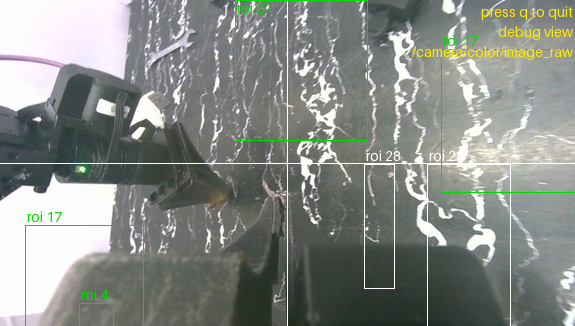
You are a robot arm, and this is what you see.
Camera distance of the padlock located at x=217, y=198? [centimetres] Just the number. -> 46
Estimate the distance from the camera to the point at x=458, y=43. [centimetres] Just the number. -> 29
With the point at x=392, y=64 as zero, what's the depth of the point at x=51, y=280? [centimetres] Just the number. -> 34
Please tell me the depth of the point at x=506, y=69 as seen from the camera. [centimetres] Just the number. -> 27
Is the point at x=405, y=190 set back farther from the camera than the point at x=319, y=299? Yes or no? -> yes
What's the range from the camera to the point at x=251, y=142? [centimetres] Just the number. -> 45
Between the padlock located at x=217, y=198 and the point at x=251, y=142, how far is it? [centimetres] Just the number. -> 10
